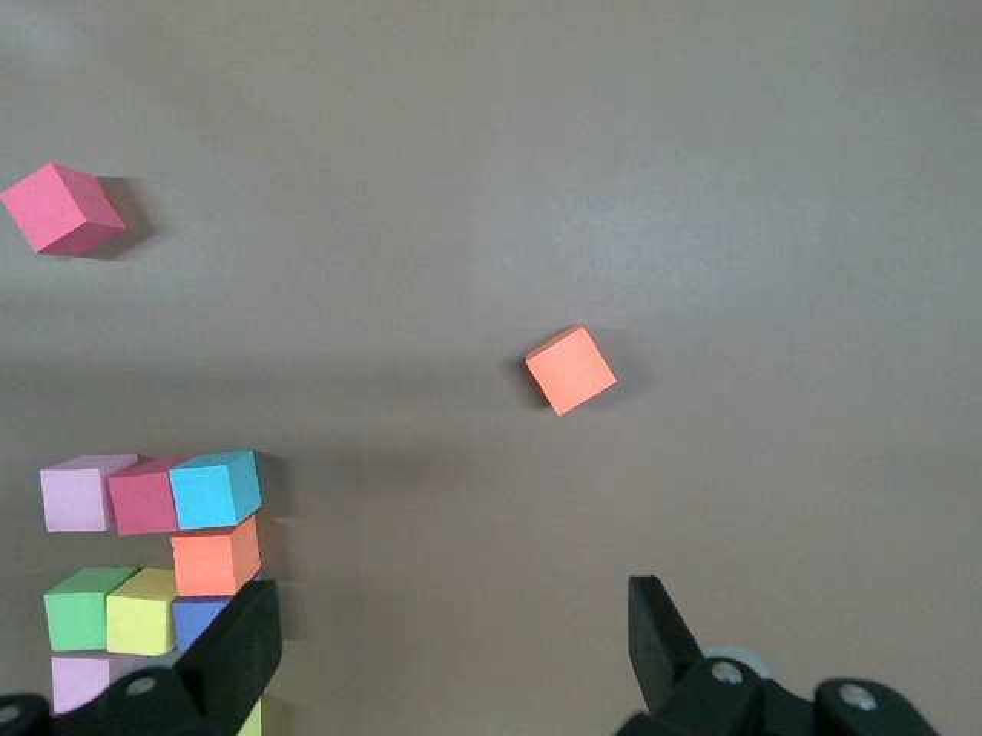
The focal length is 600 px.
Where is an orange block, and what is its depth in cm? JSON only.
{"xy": [571, 371], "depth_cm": 54.2}
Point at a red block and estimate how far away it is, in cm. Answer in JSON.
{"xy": [141, 491], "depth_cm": 56.4}
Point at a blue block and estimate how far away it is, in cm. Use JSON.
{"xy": [217, 486], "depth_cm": 56.6}
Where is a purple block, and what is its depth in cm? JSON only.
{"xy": [72, 486], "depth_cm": 55.5}
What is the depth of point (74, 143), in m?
0.590
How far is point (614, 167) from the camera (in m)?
0.576
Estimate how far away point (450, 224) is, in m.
0.589
